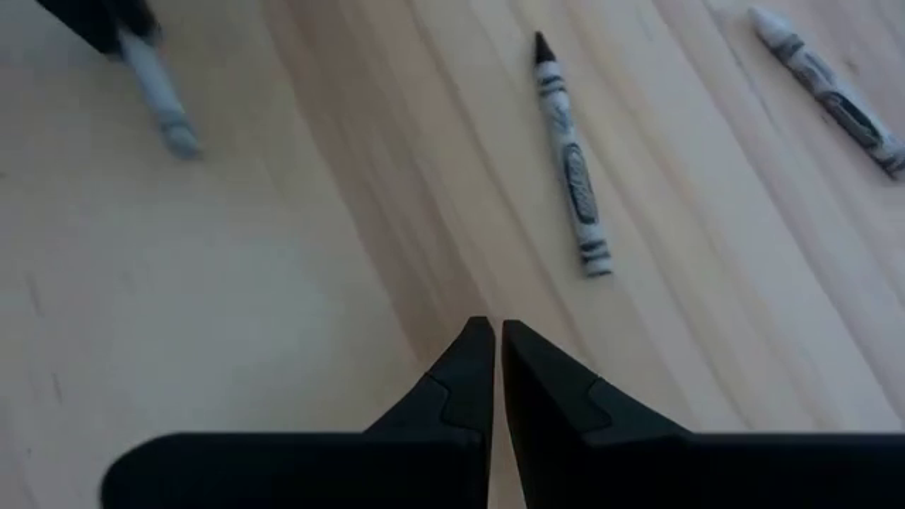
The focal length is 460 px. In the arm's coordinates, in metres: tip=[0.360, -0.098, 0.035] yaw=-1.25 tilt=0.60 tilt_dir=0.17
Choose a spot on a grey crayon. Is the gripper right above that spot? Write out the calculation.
Grey crayon: pixel (547, 72)
Spot straight below the gripper: (478, 345)
Offset right in the image ≈ 0.025 m
Offset up in the image ≈ 0.096 m
Image right, in the arm's axes = (cos(yaw), sin(yaw)) = (cos(-1.25), sin(-1.25)) = (0.315, -0.949)
Image up, in the arm's axes = (-sin(yaw), cos(yaw)) = (0.949, 0.315)
Move = offset right * image right + offset up * image up = 0.025 * (0.315, -0.949) + 0.096 * (0.949, 0.315) = (0.099, 0.007) m
Goal = tip + move = (0.360, -0.098) + (0.099, 0.007) = (0.459, -0.091) m
Distance to move = sqrt(0.099^2 + 0.007^2) = 0.099 m
Lined up (within 0.02 m)? 0.099 >= 0.02, so no
